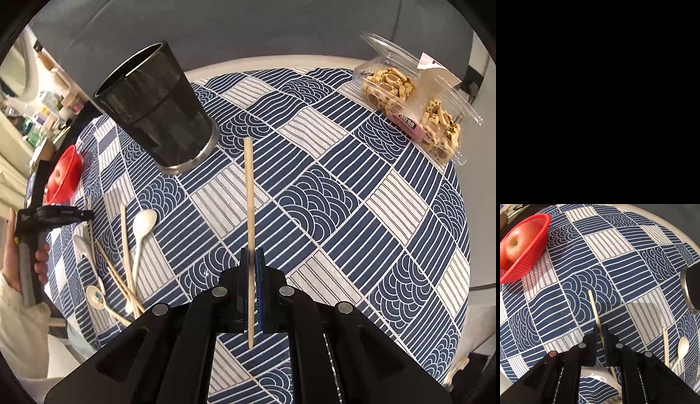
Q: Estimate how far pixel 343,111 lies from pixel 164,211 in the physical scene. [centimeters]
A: 30.1 cm
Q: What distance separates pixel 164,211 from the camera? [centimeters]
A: 24.6 cm
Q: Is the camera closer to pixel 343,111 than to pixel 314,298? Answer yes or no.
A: no
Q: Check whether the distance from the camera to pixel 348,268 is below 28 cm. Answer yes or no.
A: yes
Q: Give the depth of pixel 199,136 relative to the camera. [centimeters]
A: 23.5 cm
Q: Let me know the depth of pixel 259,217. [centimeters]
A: 21.0 cm
